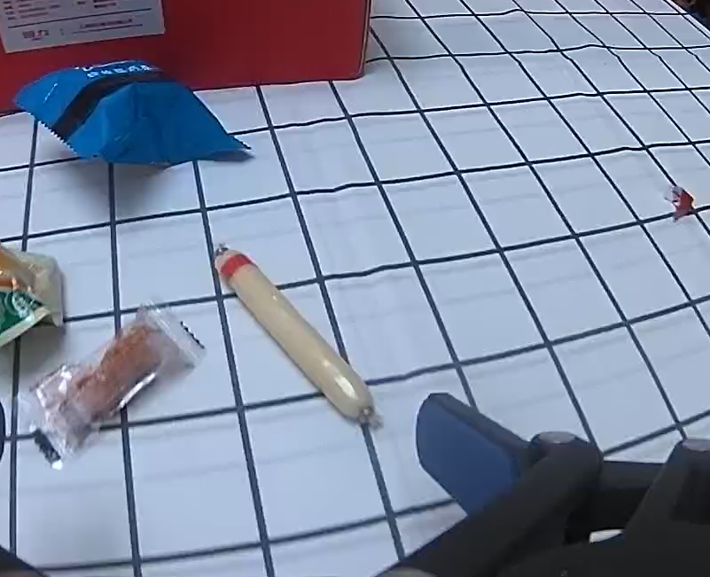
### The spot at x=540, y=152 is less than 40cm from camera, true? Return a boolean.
True

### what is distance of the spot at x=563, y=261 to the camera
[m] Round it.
0.26m

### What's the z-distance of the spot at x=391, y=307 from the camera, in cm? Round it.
24cm

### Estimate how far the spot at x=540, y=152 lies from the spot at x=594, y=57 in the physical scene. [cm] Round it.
11cm

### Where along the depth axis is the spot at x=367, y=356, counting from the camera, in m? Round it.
0.22m

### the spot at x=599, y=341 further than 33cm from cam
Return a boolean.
False

